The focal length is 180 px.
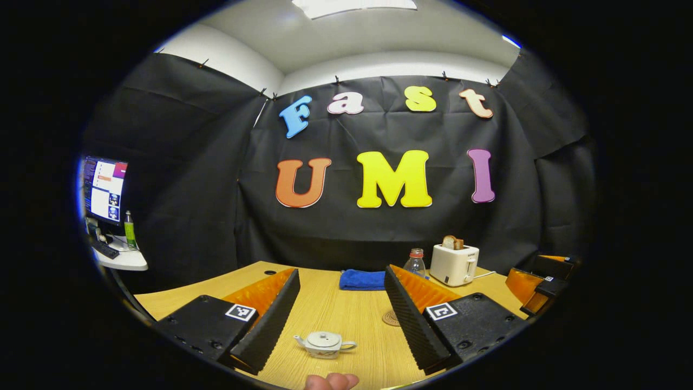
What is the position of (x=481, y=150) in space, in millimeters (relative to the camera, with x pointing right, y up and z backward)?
(735, 299, -681)

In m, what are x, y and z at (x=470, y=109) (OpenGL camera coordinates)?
(0.800, 0.653, -0.740)

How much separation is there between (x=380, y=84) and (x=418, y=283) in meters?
1.228

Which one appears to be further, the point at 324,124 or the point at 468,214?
the point at 324,124

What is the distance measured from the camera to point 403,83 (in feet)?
2.792

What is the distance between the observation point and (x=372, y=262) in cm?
73.8

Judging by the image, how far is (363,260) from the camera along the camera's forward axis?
0.745 meters

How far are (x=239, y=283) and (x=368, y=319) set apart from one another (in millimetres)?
451

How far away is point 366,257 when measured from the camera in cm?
74.4

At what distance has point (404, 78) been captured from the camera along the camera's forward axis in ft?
2.808

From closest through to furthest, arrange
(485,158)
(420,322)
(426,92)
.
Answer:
(420,322)
(485,158)
(426,92)

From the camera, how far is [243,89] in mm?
894

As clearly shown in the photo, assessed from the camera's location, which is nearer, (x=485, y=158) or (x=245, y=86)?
(x=485, y=158)

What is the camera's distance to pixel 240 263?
0.813 m

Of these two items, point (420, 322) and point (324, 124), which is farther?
point (324, 124)

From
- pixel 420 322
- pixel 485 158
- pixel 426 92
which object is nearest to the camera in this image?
pixel 420 322

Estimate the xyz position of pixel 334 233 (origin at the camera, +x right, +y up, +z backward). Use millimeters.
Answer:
(-47, -178, -782)

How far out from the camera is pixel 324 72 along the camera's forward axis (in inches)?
46.09

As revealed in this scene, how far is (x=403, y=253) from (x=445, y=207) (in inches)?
12.12

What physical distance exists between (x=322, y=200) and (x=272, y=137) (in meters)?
0.607

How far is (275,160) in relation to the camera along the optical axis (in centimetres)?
95.1

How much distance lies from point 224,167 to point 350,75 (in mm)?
1255

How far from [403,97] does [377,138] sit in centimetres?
39.6
